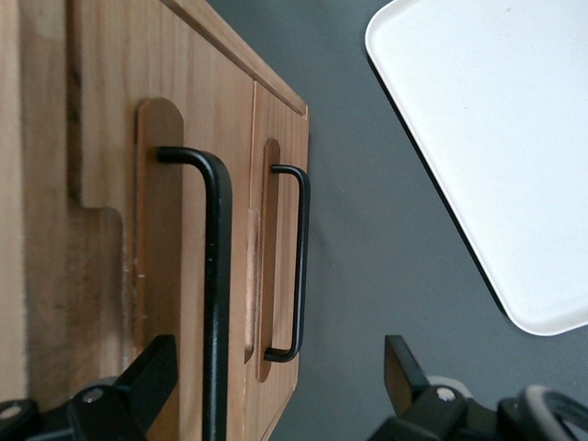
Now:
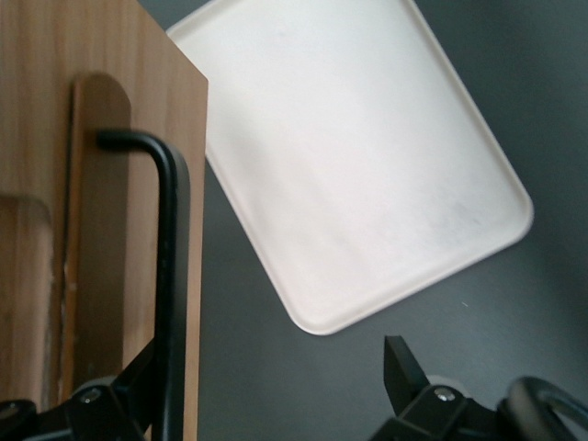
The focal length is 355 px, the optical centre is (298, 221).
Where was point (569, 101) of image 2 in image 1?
out of view
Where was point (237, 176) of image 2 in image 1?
[448, 167]
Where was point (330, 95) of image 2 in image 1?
[565, 77]
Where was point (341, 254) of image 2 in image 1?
[566, 252]
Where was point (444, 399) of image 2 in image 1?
on the gripper
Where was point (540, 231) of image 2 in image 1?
out of view
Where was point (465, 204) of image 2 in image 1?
out of view
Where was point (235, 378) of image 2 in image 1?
[435, 371]
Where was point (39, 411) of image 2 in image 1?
on the gripper
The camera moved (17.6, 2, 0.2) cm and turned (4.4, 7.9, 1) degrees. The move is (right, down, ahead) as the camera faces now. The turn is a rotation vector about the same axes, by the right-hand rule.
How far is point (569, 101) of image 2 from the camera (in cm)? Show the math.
In image 1: out of view, so can't triangulate
Depth by eye ≈ 35.6 cm
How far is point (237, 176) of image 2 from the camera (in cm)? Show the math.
In image 1: (448, 167)
Lens distortion: small
Without the rotation = (448, 167) rotated by (-4.4, -7.9, -1) degrees = (391, 194)
Parallax in x = 391 - 237 = 154 px
Pixels from centre = 391 - 298 = 93 px
Depth = (focal length * move right - pixels from centre * move ahead) / parallax = (355 * 17.6 - 93 * 0.2) / 154 = (6248 - 18.6) / 154 = 6229.4 / 154 = 40.5 cm
